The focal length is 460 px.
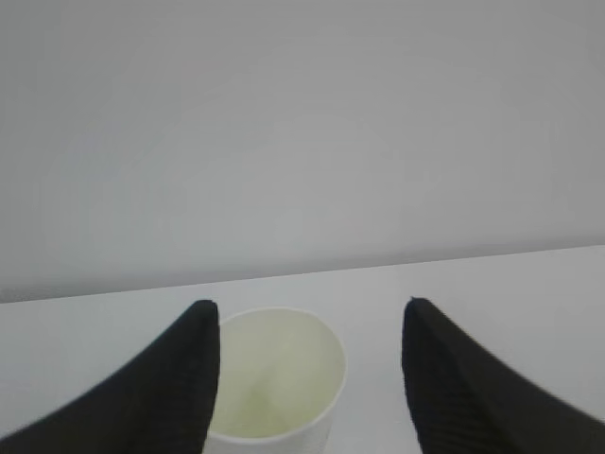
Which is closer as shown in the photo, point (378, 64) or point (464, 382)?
point (464, 382)

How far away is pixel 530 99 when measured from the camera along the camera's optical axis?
0.494 meters

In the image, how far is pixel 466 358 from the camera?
8.3 centimetres

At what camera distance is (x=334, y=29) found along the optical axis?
0.425 m

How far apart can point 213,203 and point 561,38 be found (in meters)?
0.392

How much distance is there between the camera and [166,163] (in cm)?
47.7

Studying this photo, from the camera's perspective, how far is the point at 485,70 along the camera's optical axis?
46.9cm

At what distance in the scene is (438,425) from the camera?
8.8cm

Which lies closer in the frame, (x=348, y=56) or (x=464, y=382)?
(x=464, y=382)

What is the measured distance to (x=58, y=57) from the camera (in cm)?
40.8

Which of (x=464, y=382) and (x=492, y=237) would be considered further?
(x=492, y=237)

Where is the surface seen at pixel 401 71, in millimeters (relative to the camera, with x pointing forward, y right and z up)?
(456, 94, 140)

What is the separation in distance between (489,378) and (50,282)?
1.854 feet

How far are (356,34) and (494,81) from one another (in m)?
0.156

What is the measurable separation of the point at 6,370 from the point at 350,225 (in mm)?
369

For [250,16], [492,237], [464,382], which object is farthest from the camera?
[492,237]

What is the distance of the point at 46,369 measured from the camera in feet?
1.387

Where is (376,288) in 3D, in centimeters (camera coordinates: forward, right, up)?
(51.5, 7.9, -8.2)

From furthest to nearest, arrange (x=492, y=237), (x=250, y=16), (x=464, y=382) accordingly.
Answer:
(x=492, y=237) > (x=250, y=16) > (x=464, y=382)

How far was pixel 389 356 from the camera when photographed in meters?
0.425

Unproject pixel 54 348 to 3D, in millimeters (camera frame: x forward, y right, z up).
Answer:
(445, -239, -128)

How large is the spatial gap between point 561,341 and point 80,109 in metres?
0.498

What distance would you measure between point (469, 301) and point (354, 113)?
23.0 centimetres
